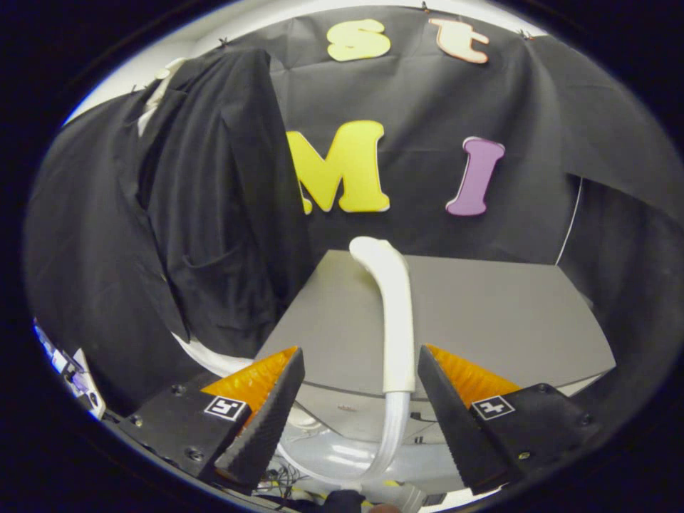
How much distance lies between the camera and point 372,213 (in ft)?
2.227

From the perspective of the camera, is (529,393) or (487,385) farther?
(487,385)

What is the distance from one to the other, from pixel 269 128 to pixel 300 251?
0.213 metres

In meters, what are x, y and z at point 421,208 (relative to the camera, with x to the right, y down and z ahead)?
(0.235, -0.168, 0.658)

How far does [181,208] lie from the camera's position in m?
0.267

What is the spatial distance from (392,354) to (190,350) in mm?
526

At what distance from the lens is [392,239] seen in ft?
2.370

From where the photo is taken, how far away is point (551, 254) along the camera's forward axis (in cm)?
56.1

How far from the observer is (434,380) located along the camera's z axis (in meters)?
0.103

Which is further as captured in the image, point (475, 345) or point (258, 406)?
point (475, 345)

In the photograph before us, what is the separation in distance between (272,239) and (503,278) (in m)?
0.401

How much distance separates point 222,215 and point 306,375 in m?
0.241

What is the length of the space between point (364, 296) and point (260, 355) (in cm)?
18.6

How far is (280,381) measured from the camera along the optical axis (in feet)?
0.320

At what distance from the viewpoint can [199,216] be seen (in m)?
0.266

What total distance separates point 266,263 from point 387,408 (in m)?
0.262

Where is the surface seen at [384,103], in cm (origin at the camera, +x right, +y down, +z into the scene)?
(9.9, -47.3, 49.0)

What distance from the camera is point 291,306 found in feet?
1.154

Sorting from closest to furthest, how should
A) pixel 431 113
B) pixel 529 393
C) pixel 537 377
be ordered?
pixel 529 393 < pixel 537 377 < pixel 431 113

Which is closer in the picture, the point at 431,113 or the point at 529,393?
the point at 529,393

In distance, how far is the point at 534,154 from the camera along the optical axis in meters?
0.465

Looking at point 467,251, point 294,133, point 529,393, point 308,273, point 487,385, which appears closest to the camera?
point 529,393

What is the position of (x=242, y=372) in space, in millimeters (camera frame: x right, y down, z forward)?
(-55, 69, 102)
